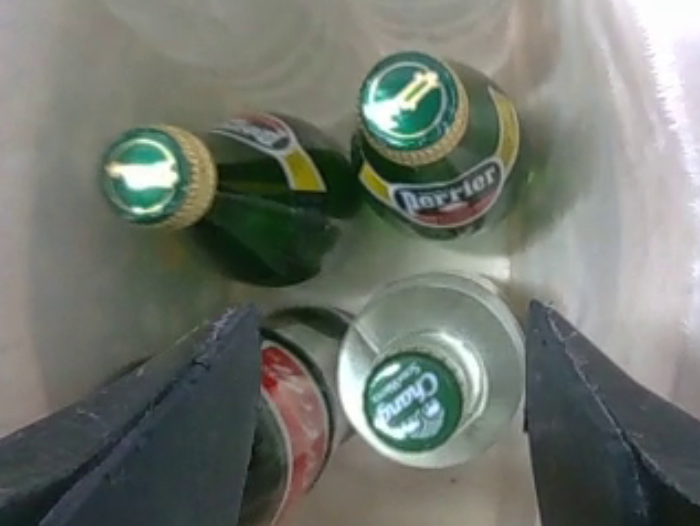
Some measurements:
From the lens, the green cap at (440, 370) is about 0.235 m away.
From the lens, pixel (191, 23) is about 0.259 m away.
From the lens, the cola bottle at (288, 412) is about 0.250 m away.
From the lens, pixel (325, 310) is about 0.382 m away.
